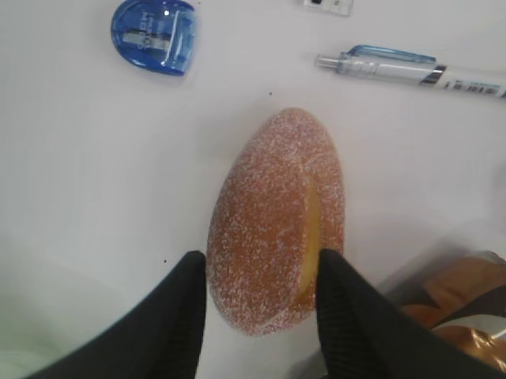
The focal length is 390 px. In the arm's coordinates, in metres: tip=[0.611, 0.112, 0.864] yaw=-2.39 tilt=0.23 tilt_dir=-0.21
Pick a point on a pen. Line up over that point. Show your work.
Pen: pixel (371, 62)
Going straight down, the gripper lands at: (272, 236)
Gap right in the picture ≈ 0.044 m
Gap up in the picture ≈ 0.074 m
Picture right, in the arm's axes = (cos(yaw), sin(yaw)) = (cos(-2.39), sin(-2.39)) = (-0.731, -0.683)
Picture up, in the arm's axes = (-sin(yaw), cos(yaw)) = (0.683, -0.731)
Move = gap right × picture right + gap up × picture up = 0.044 × (-0.731, -0.683) + 0.074 × (0.683, -0.731) = (0.018, -0.084) m
Target = tip + move = (0.611, 0.112) + (0.018, -0.084) = (0.629, 0.028) m
Length of the move = √(0.018² + (-0.084)²) = 0.086 m
Lined up before the move (within 0.02 m)? 0.086 ≥ 0.02, so no
